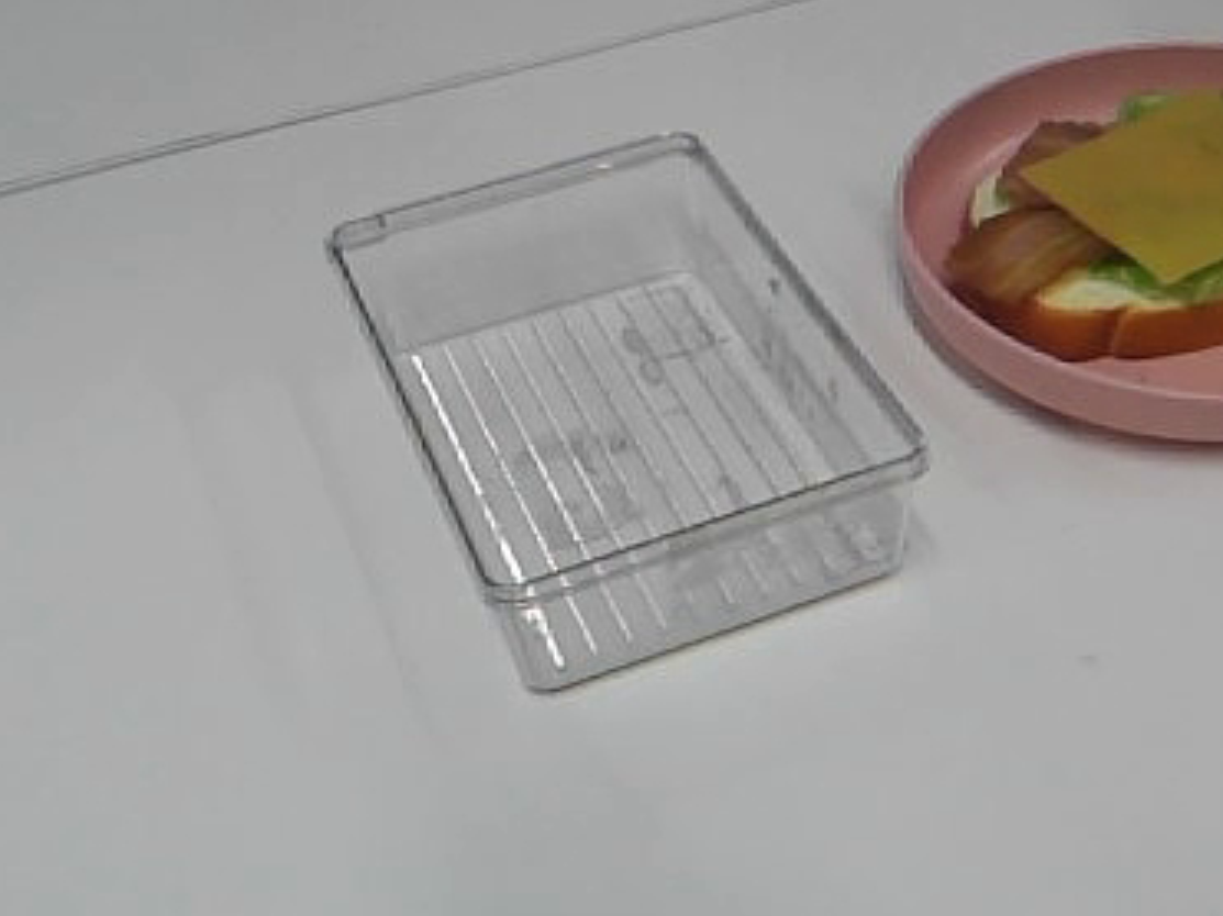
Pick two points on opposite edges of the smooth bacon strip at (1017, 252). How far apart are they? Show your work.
True size ≈ 4.6 cm
Edges: (953, 289), (1074, 221)
Size in the image = √((1074 − 953)² + (289 − 221)²) = 139 px
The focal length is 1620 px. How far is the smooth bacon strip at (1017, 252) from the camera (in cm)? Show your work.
Depth = focal length × true size / size in the image = 1620 × 4.6 / 139 = 53.6 cm
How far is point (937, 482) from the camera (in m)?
0.523
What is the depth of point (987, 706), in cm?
46.2
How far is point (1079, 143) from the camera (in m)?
0.590
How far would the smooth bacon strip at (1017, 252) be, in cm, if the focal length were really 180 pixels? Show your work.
Depth = focal length × true size / size in the image = 180 × 4.6 / 139 = 6.0 cm
